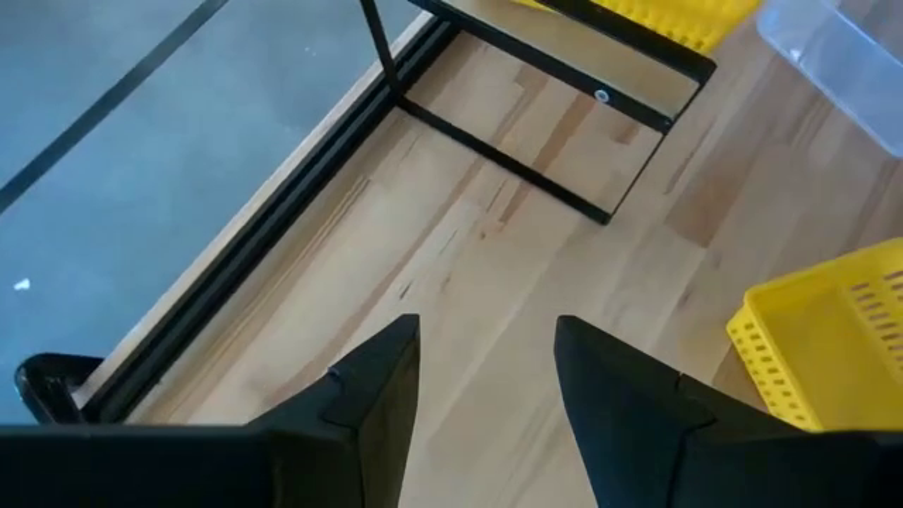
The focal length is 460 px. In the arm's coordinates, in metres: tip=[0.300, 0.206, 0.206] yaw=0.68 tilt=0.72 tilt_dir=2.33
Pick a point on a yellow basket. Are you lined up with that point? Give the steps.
Yellow basket: pixel (816, 325)
Going straight down, the gripper lands at: (492, 401)
Offset right in the picture ≈ 0.228 m
Offset up in the picture ≈ 0.048 m
Picture right, in the arm's axes = (cos(yaw), sin(yaw)) = (cos(0.68), sin(0.68)) = (0.778, 0.629)
Picture up, in the arm's axes = (-sin(yaw), cos(yaw)) = (-0.629, 0.778)
Move = offset right * picture right + offset up * picture up = 0.228 * (0.778, 0.629) + 0.048 * (-0.629, 0.778) = (0.147, 0.181) m
New position = tip + move = (0.300, 0.206) + (0.147, 0.181) = (0.447, 0.387) m
Distance to move = sqrt(0.147^2 + 0.181^2) = 0.233 m
Lined up (within 0.02 m)? 0.233 >= 0.02, so no
